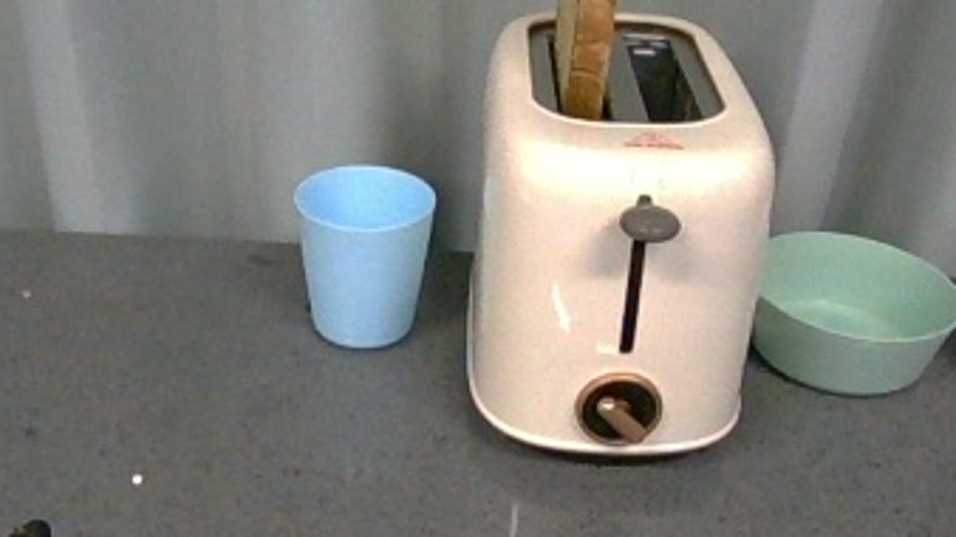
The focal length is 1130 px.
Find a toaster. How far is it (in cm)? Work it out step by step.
Location: (623, 238)
Edge pixels: (478, 223), (766, 245)
Apparent span = √((766 − 478)² + (245 − 223)²) = 289 px
True span ≈ 13.0 cm
Distance from the camera = focal length × true span ÷ apparent span = 1130 × 13.0 ÷ 289 = 50.8 cm
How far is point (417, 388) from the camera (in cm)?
62.0
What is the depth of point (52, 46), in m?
0.68
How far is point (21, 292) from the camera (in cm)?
69.7
